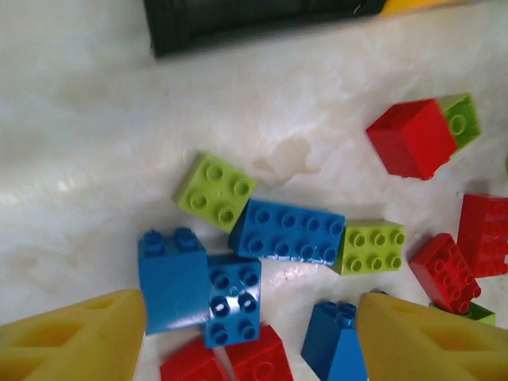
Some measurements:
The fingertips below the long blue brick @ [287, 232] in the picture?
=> Yes
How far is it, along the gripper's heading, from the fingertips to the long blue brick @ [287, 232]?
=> 3.1 in
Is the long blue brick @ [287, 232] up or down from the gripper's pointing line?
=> Down
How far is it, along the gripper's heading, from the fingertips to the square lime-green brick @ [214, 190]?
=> 2.9 in
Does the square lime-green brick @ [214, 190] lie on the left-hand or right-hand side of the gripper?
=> Left
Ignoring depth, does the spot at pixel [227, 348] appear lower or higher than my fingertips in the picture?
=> Lower
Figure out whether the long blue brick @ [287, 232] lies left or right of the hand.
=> Right
